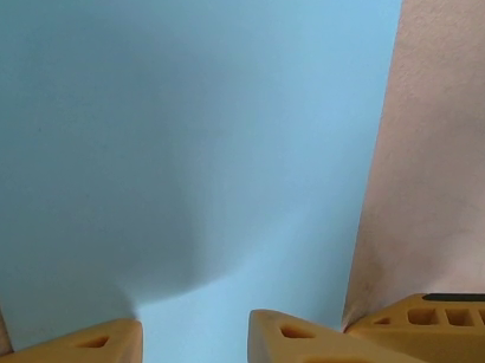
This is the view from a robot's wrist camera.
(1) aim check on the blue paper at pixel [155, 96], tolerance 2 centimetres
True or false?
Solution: False.
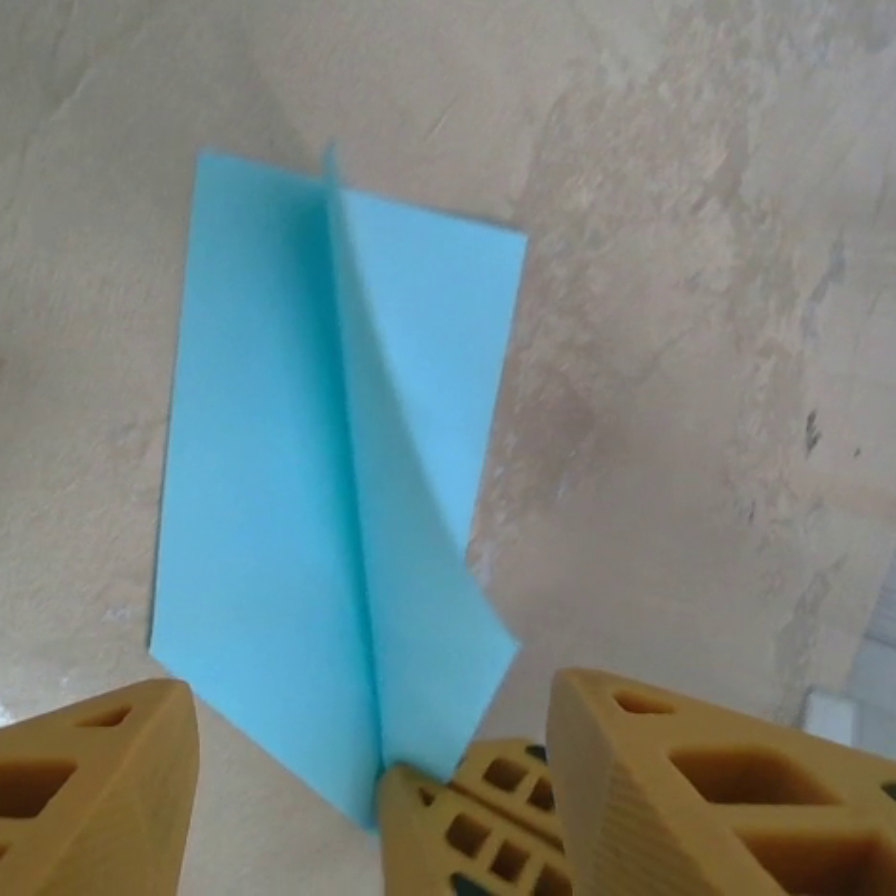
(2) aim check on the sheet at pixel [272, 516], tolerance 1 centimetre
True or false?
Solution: False.
